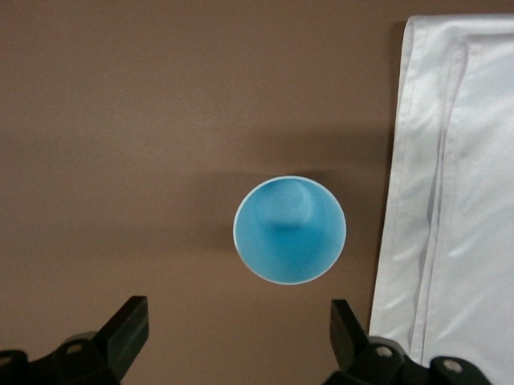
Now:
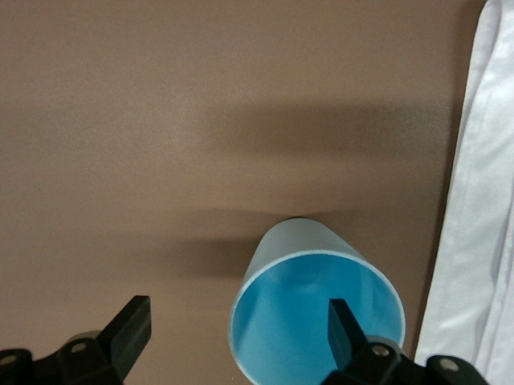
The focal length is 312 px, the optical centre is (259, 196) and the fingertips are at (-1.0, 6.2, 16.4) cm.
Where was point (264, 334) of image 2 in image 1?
[262, 254]
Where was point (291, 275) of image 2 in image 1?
[279, 221]
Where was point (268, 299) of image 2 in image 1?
[262, 236]
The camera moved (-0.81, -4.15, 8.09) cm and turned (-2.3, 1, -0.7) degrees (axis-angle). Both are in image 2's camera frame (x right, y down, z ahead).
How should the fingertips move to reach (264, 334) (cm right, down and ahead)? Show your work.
Same point in image 1: (262, 254)
Lens distortion: small
Without the rotation = (262, 254) rotated by (2.3, -1, 0.7) degrees = (256, 241)
Disparity in y = 241 - 334 = -93 px
Pixels from centre = 241 - 196 = 45 px
Depth = (focal length * move down - pixels from centre * move ahead) / disparity = (312 * (-4.15) - 45 * 8.09) / (-93) = (-1294.8 - 364.05) / (-93) = -1658.85 / (-93) = 17.8 cm
Right of the camera = (x - centre x) * depth / focal length = (264 - 259) * 17.8 / 312 = 0.3 cm
Down from the camera = (y - centre y) * depth / focal length = (334 - 196) * 17.8 / 312 = 7.9 cm
From the fingertips = (right, down, depth) - fingertips = (0.3, 7.9, 17.8) - (-1.0, 6.2, 16.4) = (1.3, 1.7, 1.4) cm
Between the fingers? no
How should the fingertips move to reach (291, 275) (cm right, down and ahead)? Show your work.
Same point in image 1: (279, 221)
Lens distortion: small
Without the rotation = (279, 221) rotated by (2.3, -1, 0.7) degrees = (273, 209)
Disparity in y = 209 - 275 = -66 px
Pixels from centre = 209 - 196 = 13 px
Depth = (focal length * move down - pixels from centre * move ahead) / disparity = (312 * (-4.15) - 13 * 8.09) / (-66) = (-1294.8 - 105.17) / (-66) = -1399.97 / (-66) = 21.2 cm
Right of the camera = (x - centre x) * depth / focal length = (291 - 259) * 21.2 / 312 = 2.2 cm
Down from the camera = (y - centre y) * depth / focal length = (275 - 196) * 21.2 / 312 = 5.4 cm
From the fingertips = (right, down, depth) - fingertips = (2.2, 5.4, 21.2) - (-1.0, 6.2, 16.4) = (3.2, -0.8, 4.8) cm
Between the fingers? no
